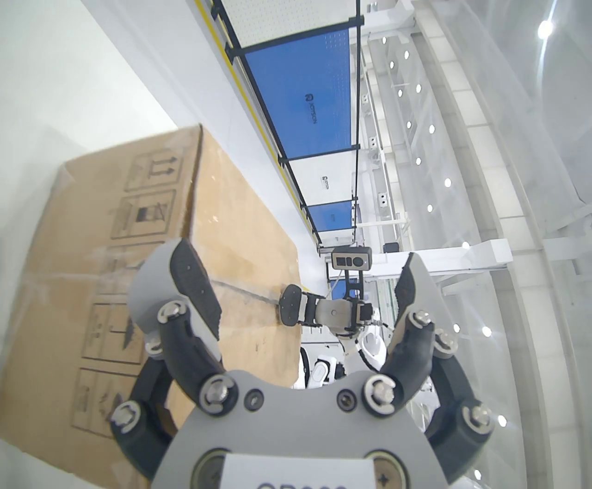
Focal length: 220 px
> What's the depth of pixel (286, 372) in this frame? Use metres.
0.33
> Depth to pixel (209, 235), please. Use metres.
0.17
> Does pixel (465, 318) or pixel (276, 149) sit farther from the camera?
pixel (465, 318)
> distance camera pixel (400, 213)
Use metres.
6.41
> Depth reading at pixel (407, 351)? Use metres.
0.07
